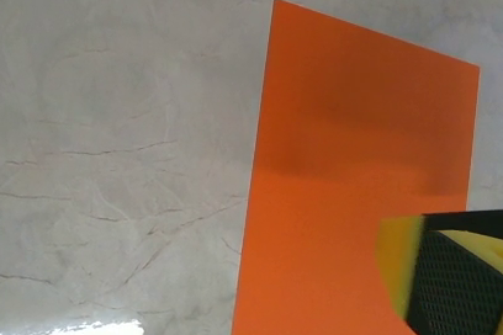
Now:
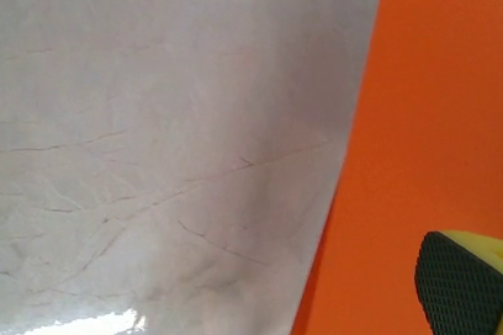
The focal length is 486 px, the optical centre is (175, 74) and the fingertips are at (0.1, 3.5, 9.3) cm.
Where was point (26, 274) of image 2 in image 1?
[68, 283]
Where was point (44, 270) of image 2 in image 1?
[87, 281]
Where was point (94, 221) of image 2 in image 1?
[139, 232]
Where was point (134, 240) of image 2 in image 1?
[178, 255]
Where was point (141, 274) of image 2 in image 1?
[181, 291]
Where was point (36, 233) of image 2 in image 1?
[81, 241]
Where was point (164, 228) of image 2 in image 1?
[207, 244]
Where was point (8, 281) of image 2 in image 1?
[49, 290]
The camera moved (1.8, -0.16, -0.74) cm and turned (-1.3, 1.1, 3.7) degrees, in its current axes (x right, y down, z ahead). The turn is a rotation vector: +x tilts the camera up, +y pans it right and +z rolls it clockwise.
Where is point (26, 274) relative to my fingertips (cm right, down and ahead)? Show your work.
Match in image 1: (68, 283)
Lens distortion: small
With the camera's turn undone = (68, 283) rotated by (1.3, -1.1, -3.7) degrees = (73, 278)
Shift in x = 73 - 26 = 47 px
Pixels from centre = 73 - 175 = -102 px
Depth = (focal length * move right - pixels from centre * move ahead) / shift = (486 * 1.8 - (-102) * (-0.74)) / 47 = (874.8 - 75.48) / 47 = 799.32 / 47 = 17.0 cm
Right of the camera = (x - centre x) * depth / focal length = (26 - 175) * 17.0 / 486 = -5.2 cm
Down from the camera = (y - centre y) * depth / focal length = (274 - 74) * 17.0 / 486 = 7.0 cm
Offset = (right, down, depth) - fingertips = (-5.2, 7.0, 17.0) - (0.1, 3.5, 9.3) = (-5.3, 3.5, 7.7) cm
Between the fingers? no
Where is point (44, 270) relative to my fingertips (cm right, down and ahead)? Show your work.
Match in image 1: (87, 281)
Lens distortion: small
With the camera's turn undone = (87, 281) rotated by (1.3, -1.1, -3.7) degrees = (91, 274)
Shift in x = 91 - 44 = 47 px
Pixels from centre = 91 - 175 = -84 px
Depth = (focal length * move right - pixels from centre * move ahead) / shift = (486 * 1.8 - (-84) * (-0.74)) / 47 = (874.8 - 62.16) / 47 = 812.64 / 47 = 17.3 cm
Right of the camera = (x - centre x) * depth / focal length = (44 - 175) * 17.3 / 486 = -4.7 cm
Down from the camera = (y - centre y) * depth / focal length = (270 - 74) * 17.3 / 486 = 7.0 cm
Offset = (right, down, depth) - fingertips = (-4.7, 7.0, 17.3) - (0.1, 3.5, 9.3) = (-4.8, 3.5, 8.0) cm
Between the fingers? no
